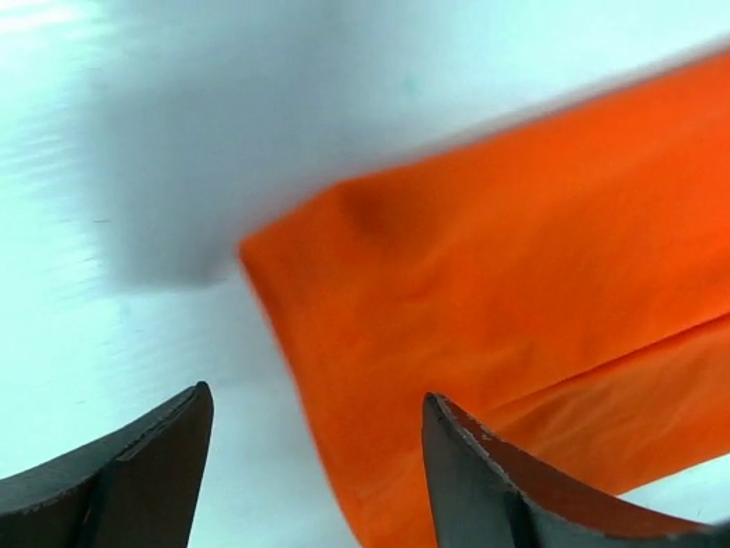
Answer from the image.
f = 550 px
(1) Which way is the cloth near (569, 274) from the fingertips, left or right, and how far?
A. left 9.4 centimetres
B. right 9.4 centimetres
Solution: B
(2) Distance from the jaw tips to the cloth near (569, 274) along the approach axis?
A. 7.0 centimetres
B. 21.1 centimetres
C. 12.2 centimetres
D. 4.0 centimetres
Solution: A
